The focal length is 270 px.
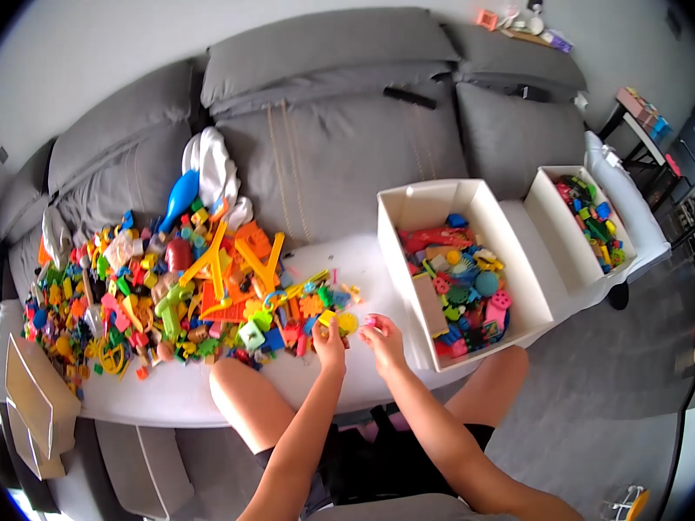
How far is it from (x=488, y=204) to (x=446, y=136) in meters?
0.24

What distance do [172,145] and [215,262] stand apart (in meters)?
0.37

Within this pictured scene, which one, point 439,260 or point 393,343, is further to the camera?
point 439,260

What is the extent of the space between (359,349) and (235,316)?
0.31 m

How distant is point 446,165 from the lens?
0.70 metres

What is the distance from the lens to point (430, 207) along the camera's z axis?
0.67 metres

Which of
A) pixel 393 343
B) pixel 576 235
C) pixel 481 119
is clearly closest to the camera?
pixel 393 343

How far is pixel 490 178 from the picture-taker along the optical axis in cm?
77.5

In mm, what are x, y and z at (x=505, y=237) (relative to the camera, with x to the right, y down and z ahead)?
(384, -58, 570)

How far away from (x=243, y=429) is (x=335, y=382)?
0.781ft

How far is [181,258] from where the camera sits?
55.1 centimetres

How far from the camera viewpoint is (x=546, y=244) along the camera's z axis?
72.1 centimetres

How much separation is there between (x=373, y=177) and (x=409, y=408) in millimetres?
531

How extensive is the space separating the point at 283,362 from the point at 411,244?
44.3cm

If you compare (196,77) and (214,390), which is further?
(196,77)

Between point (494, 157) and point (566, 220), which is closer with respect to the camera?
point (566, 220)

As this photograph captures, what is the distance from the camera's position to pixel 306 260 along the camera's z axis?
72.8 cm

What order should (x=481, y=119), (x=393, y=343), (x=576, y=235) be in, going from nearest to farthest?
(x=393, y=343)
(x=576, y=235)
(x=481, y=119)

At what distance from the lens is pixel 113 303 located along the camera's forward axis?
0.55 meters

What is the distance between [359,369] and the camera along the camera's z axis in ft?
1.89

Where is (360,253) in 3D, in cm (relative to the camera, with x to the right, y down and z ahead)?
(3.6, -2.0, 73.2)

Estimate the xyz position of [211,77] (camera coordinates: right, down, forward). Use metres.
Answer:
(-0.371, -0.503, 0.535)

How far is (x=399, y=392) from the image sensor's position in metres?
0.41
